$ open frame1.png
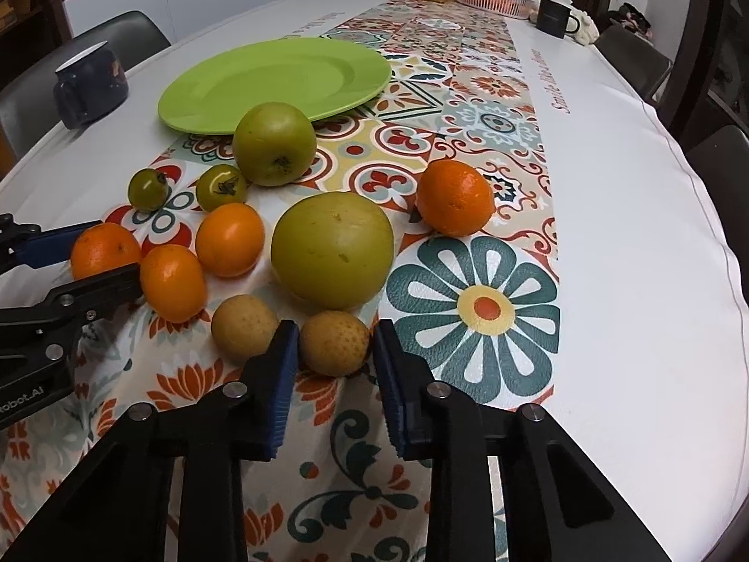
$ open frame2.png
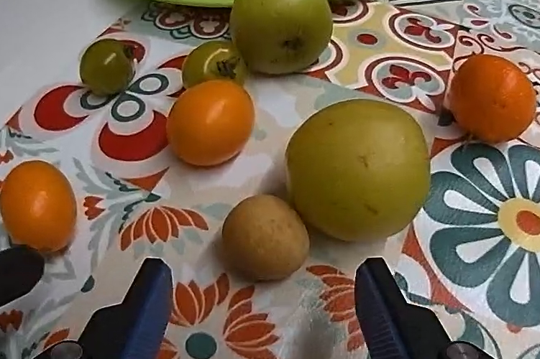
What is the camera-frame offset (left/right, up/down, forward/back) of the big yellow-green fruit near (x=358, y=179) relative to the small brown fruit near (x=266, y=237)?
Right: 2.7 centimetres, up: 1.8 centimetres, back: 0.7 centimetres.

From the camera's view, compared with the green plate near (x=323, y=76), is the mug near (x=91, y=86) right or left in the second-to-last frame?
Left.

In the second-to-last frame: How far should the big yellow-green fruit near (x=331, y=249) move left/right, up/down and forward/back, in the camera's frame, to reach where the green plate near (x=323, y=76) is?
Left: 1.0 centimetres, up: 16.0 centimetres, forward: 17.0 centimetres.

